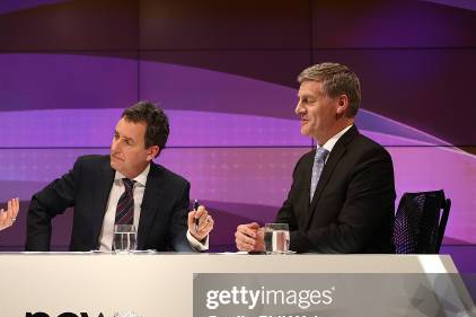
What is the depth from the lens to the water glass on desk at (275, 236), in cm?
509.4
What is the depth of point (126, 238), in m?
5.426
